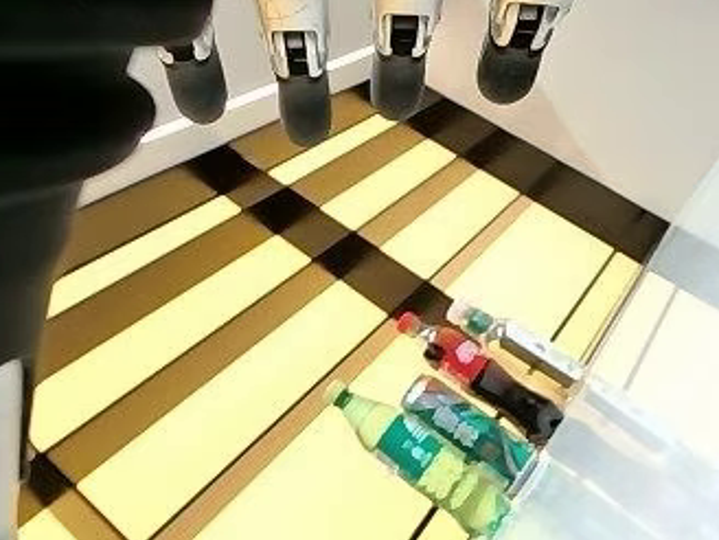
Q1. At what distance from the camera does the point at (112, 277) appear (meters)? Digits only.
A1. 0.900

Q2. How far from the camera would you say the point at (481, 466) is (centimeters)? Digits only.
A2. 75.6

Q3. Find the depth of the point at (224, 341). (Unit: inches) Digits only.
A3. 34.9

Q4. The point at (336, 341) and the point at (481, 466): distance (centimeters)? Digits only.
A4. 26.8

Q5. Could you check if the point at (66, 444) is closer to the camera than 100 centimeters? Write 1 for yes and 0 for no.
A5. 1

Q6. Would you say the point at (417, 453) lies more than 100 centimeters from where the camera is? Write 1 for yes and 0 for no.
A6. 0

